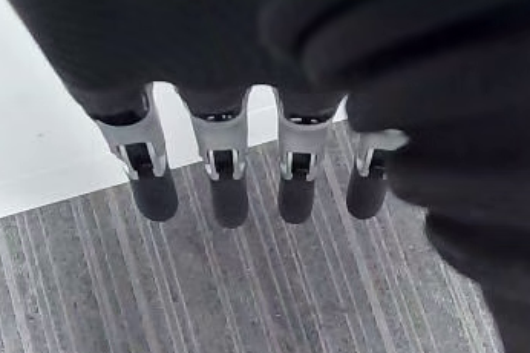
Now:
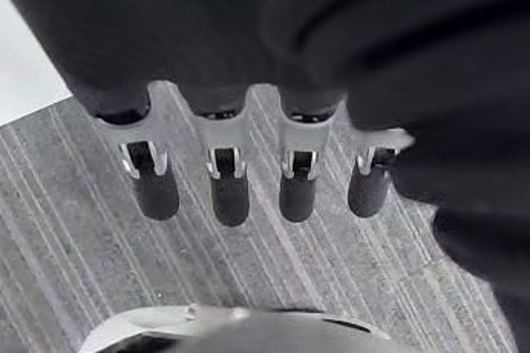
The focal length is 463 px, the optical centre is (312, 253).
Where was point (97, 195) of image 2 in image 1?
[210, 251]
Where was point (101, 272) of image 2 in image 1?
[200, 324]
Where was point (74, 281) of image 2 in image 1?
[174, 328]
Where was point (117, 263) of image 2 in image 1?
[216, 317]
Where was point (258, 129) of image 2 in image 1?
hidden
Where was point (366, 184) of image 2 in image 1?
on the gripper
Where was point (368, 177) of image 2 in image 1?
on the gripper
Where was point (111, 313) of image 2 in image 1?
out of view
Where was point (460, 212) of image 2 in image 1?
on the gripper
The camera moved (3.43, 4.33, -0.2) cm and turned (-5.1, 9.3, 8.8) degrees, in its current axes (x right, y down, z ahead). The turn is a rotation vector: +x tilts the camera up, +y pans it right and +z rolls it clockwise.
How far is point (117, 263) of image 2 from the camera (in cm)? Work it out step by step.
In image 1: (216, 317)
Lens distortion: small
Corrected for the turn = (216, 317) rotated by (5.1, -9.3, -8.8) degrees = (144, 298)
Disparity in y = 298 - 263 = 35 px
Pixels from centre = 298 - 253 = 45 px
Depth = (focal length * move down - pixels from centre * move ahead) / disparity = (463 * 4.33 - 45 * (-0.2)) / 35 = (2004.79 - (-9)) / 35 = 2013.79 / 35 = 57.5 cm
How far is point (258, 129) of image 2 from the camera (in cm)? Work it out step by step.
In image 1: hidden, so can't triangulate
Depth by eye: about 61.9 cm
